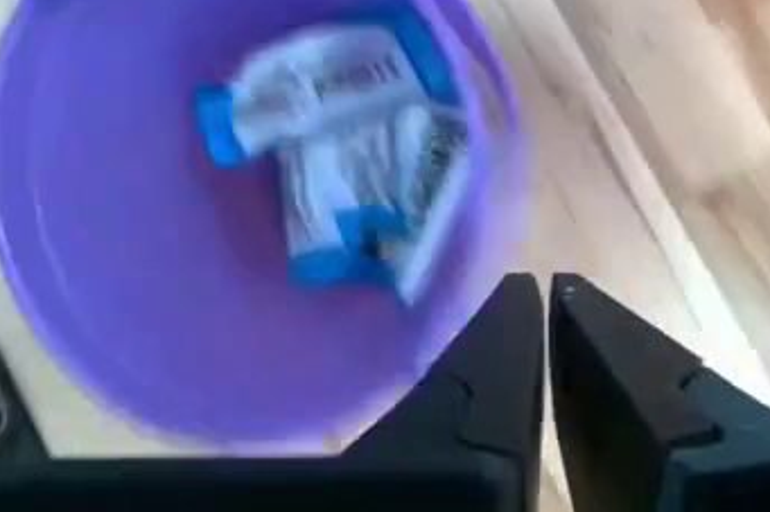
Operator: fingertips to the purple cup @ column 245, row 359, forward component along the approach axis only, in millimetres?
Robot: 92 millimetres
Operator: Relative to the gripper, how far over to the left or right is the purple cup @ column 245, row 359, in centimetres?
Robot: 8.2 centimetres to the left
